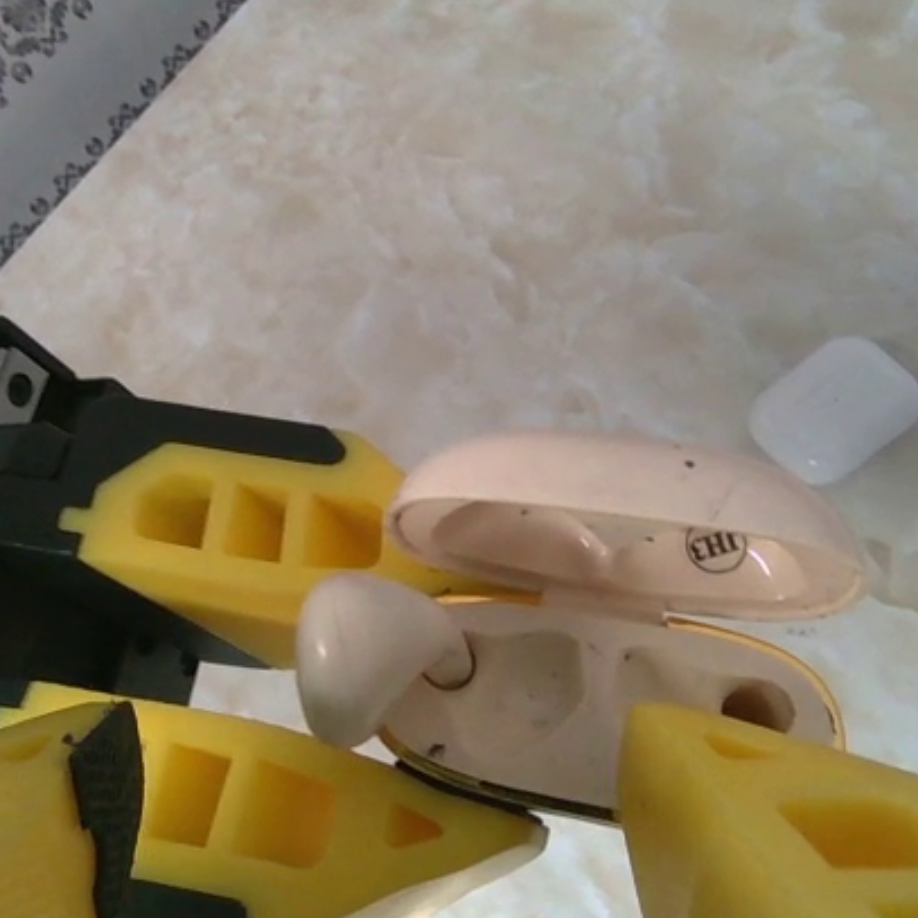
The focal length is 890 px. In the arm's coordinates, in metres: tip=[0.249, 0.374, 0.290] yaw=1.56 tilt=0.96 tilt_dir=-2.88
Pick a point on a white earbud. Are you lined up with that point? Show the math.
White earbud: at (368, 632)
Spot straight below the gripper: (395, 750)
Gap right in the picture: about 0.001 m
Gap up in the picture: about 0.011 m
Picture right, in the arm's axes = (cos(yaw), sin(yaw)) = (cos(1.56), sin(1.56)) = (0.011, 1.000)
Picture up, in the arm's axes = (-sin(yaw), cos(yaw)) = (-1.000, 0.011)
Move = gap right * picture right + gap up * picture up = 0.001 * (0.011, 1.000) + 0.011 * (-1.000, 0.011) = (-0.011, 0.001) m
Goal = tip + move = (0.249, 0.374) + (-0.011, 0.001) = (0.238, 0.375) m
Length of the move = sqrt((-0.011)^2 + 0.001^2) = 0.011 m
Lined up (within 0.02 m)? 0.011 < 0.02, so yes
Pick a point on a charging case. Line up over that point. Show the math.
Charging case: at (625, 535)
Spot straight below the gripper: (395, 750)
Gap right in the picture: about 0.028 m
Gap up in the picture: about 0.021 m
Picture right, in the arm's axes = (cos(yaw), sin(yaw)) = (cos(1.56), sin(1.56)) = (0.011, 1.000)
Picture up, in the arm's axes = (-sin(yaw), cos(yaw)) = (-1.000, 0.011)
Move = gap right * picture right + gap up * picture up = 0.028 * (0.011, 1.000) + 0.021 * (-1.000, 0.011) = (-0.021, 0.028) m
Goal = tip + move = (0.249, 0.374) + (-0.021, 0.028) = (0.228, 0.402) m
Length of the move = sqrt((-0.021)^2 + 0.028^2) = 0.035 m
Lined up already (within 0.02 m)? 0.035 >= 0.02, so no
